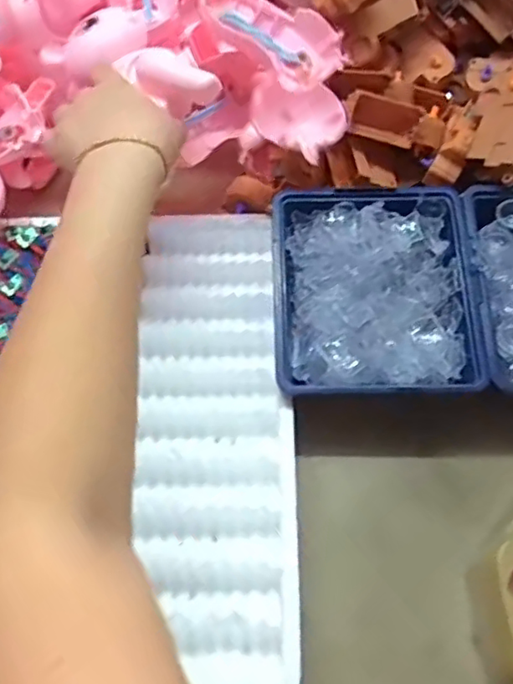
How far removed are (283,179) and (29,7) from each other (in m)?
0.247

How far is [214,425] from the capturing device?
45.3cm

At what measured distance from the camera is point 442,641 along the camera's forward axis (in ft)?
1.292

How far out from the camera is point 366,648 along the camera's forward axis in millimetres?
396

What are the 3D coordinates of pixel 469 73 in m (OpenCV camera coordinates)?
(0.204, -0.257, 0.585)

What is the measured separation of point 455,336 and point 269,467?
0.525 ft

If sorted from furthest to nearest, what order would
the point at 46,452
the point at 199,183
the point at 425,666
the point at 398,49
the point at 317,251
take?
the point at 199,183 → the point at 398,49 → the point at 317,251 → the point at 425,666 → the point at 46,452

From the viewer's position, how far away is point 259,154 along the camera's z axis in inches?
21.03

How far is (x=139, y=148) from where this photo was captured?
0.343 m

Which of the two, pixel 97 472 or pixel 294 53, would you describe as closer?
pixel 97 472

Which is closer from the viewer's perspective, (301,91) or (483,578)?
(483,578)

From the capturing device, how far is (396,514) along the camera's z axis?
1.425 ft

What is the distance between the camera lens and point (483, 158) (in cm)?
48.0

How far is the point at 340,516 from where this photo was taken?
1.411ft

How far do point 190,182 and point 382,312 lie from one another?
311 mm

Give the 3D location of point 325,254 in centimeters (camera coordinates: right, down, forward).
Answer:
(5.2, -6.5, 46.0)

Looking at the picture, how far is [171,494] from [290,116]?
302 millimetres

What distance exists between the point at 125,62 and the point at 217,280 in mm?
182

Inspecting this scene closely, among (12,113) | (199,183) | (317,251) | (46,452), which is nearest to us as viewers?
(46,452)

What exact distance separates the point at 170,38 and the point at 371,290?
282mm

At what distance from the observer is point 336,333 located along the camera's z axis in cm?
44.2

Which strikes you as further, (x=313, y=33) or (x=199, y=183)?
(x=199, y=183)

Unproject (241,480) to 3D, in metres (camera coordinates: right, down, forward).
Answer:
(-0.010, 0.095, 0.434)
